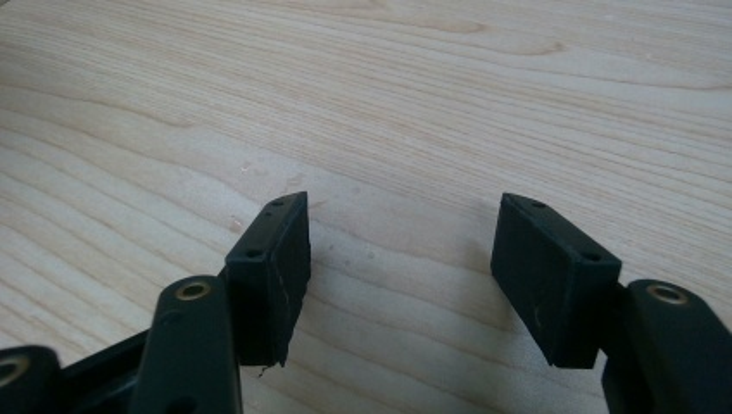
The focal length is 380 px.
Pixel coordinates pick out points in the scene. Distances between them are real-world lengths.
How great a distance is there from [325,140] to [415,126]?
0.033 m

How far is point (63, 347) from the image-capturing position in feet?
0.326

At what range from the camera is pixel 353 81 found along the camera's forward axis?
0.485ft

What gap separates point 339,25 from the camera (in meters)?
0.165

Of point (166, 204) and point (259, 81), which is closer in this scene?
point (166, 204)

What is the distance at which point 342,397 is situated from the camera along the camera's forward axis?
0.093 m

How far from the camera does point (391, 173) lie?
12.6 cm

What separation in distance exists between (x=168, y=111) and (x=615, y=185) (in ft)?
0.527

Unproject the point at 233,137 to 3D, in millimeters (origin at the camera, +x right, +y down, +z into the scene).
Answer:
(-47, -25, 134)

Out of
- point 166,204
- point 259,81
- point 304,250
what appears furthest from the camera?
point 259,81

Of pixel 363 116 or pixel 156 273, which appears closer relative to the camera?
pixel 156 273

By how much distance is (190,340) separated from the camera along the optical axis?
0.053 meters

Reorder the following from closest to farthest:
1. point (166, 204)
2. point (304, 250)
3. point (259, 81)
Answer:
point (304, 250) < point (166, 204) < point (259, 81)

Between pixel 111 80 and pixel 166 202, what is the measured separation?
6.8cm

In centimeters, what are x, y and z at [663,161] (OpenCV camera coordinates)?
(10.3, -1.6, 12.8)

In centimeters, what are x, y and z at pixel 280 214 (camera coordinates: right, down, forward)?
(-1.8, 0.2, 8.2)

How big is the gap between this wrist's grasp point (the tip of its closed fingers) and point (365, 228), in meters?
0.010

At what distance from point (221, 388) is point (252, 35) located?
0.155 metres

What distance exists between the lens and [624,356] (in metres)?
0.062

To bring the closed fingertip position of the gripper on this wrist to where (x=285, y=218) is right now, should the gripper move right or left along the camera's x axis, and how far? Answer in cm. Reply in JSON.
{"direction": "left", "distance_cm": 2.6}

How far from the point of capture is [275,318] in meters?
0.068

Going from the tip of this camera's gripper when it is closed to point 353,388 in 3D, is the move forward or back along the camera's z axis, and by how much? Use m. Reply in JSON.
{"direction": "back", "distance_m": 0.018}

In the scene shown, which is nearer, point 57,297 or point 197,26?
point 57,297

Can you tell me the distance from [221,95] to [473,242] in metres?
0.108

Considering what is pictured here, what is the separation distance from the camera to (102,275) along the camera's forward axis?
0.109 m

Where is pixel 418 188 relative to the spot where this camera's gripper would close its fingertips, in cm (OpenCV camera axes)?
(0.9, -1.2, 1.1)

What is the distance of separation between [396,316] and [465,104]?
8.4 cm
